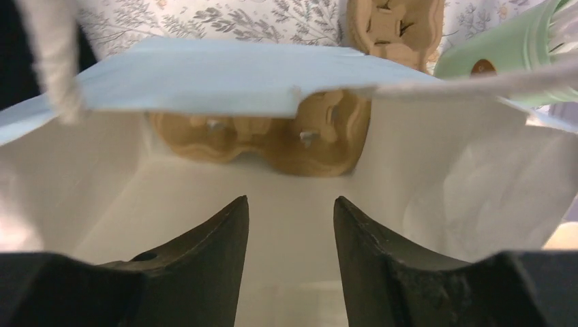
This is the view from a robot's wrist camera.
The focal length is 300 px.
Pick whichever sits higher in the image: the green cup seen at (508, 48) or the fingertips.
the green cup seen at (508, 48)
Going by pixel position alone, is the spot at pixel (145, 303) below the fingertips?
yes
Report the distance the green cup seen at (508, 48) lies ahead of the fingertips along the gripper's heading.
20.3 cm
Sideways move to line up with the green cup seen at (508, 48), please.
22.2 cm to the right
